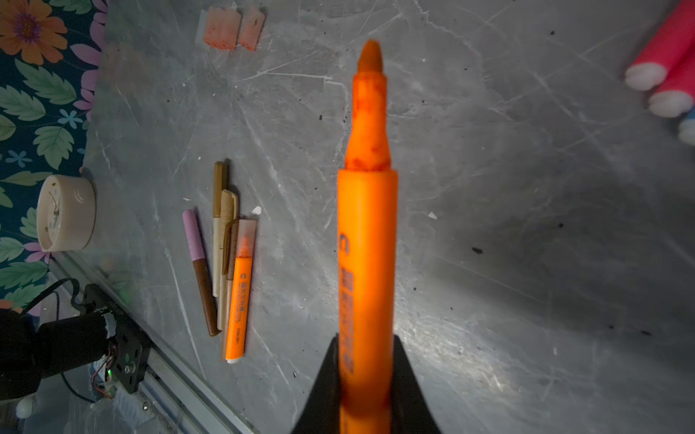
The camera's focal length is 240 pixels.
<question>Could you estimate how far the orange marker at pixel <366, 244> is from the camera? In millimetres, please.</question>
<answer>57 mm</answer>
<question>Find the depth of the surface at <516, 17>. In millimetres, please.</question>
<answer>156 mm</answer>
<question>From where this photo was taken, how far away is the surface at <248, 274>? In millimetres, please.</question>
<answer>243 mm</answer>
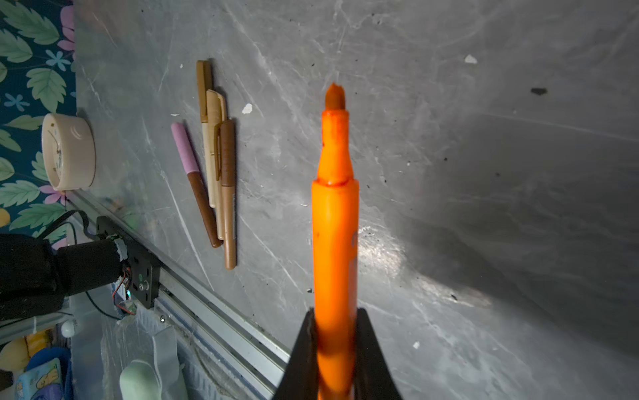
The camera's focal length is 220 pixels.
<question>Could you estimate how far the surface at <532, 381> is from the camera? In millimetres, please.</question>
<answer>118 mm</answer>
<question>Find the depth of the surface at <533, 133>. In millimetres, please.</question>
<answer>111 mm</answer>
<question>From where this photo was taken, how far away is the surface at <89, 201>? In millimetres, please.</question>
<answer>430 mm</answer>
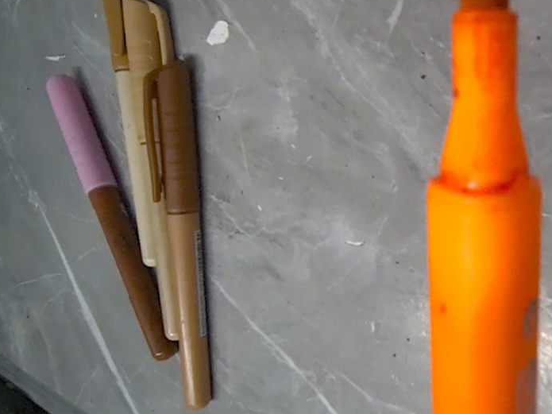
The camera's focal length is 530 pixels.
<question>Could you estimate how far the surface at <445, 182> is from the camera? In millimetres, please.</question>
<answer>58 mm</answer>
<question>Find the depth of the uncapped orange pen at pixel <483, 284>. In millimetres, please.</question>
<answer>56 mm</answer>
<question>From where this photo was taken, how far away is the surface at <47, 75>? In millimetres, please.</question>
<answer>342 mm</answer>
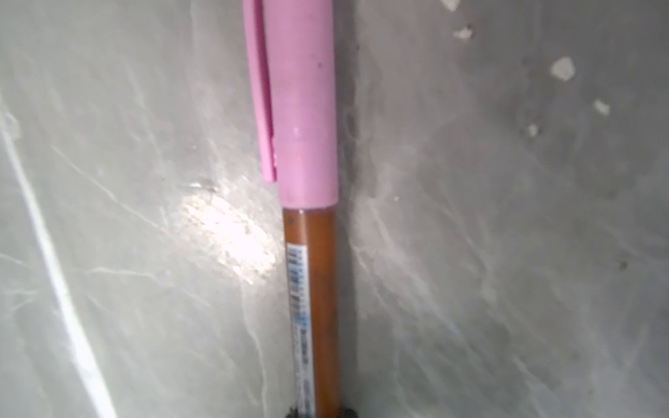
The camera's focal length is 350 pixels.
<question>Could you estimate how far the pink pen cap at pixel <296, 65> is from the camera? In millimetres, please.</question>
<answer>68 mm</answer>
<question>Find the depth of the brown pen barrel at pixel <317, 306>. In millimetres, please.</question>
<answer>76 mm</answer>
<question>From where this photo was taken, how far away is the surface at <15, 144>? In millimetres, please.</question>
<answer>87 mm</answer>
